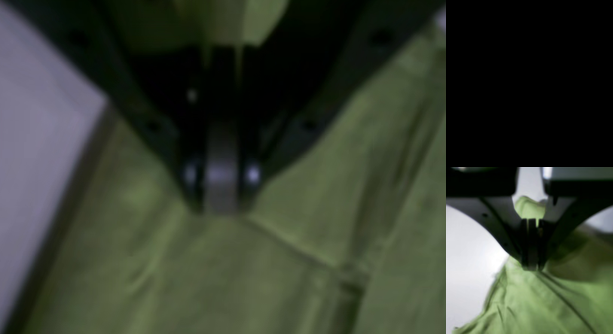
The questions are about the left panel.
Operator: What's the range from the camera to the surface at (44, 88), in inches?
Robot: 3.8 inches
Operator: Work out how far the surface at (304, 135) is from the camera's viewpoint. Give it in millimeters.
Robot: 83 millimeters
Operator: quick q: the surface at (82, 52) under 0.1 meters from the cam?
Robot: yes
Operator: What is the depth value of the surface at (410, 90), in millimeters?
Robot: 180 millimeters
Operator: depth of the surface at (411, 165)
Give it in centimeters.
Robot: 17.7 centimeters
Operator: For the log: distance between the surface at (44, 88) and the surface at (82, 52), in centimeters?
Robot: 3.8 centimeters
